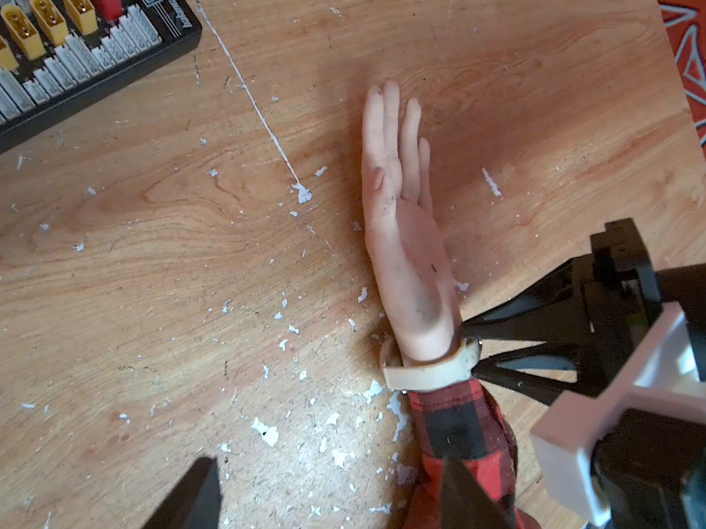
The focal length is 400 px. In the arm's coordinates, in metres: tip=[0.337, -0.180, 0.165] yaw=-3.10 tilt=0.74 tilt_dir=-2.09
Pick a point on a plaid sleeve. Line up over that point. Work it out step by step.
Plaid sleeve: pixel (456, 414)
Where the gripper would land: (215, 379)
Gap right in the image ≈ 0.145 m
Gap up in the image ≈ -0.025 m
Image right, in the arm's axes = (cos(yaw), sin(yaw)) = (cos(-3.10), sin(-3.10)) = (-0.999, -0.042)
Image up, in the arm's axes = (-sin(yaw), cos(yaw)) = (0.042, -0.999)
Move = gap right × image right + gap up × image up = 0.145 × (-0.999, -0.042) + (-0.025) × (0.042, -0.999) = (-0.146, 0.019) m
New position = tip + move = (0.337, -0.180) + (-0.146, 0.019) = (0.191, -0.161) m
Distance to move = √((-0.146)² + 0.019²) = 0.147 m
Lined up before the move (within 0.02 m)? 0.147 ≥ 0.02, so no
